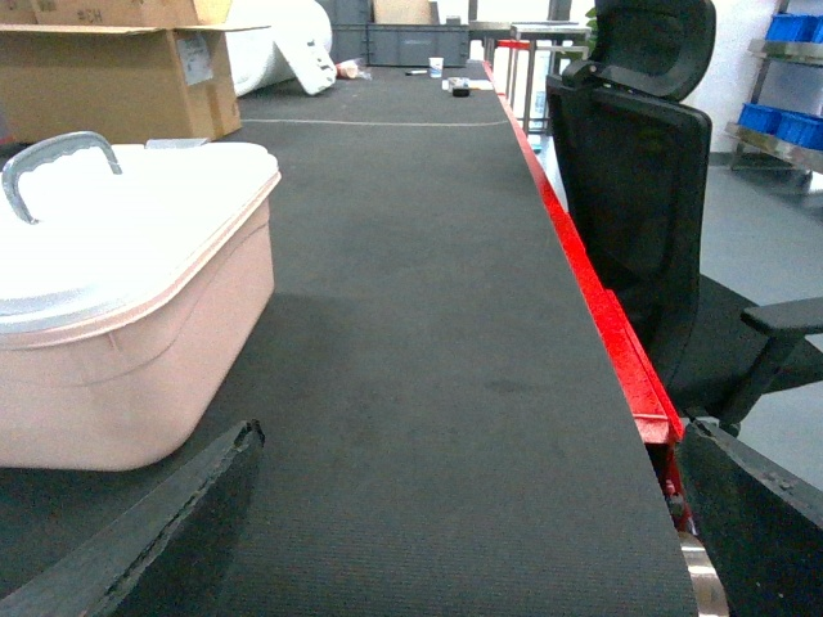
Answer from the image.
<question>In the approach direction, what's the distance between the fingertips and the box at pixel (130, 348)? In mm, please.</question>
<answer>Close to 170 mm.</answer>
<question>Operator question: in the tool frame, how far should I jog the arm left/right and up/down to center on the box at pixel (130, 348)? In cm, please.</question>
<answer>Move the gripper 17.9 cm left and 9.4 cm down.</answer>
